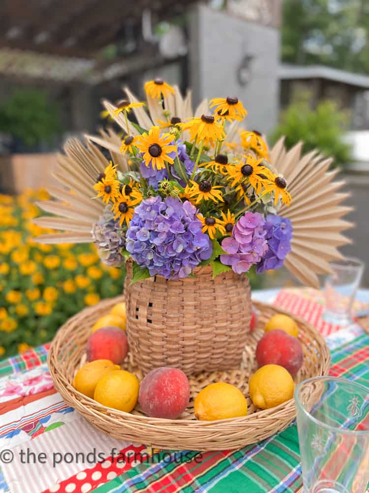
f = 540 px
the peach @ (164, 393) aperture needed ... 6.6 centimetres
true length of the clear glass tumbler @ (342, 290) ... 13.2 centimetres
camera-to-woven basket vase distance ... 73.9 centimetres
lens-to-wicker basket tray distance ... 66.6 centimetres
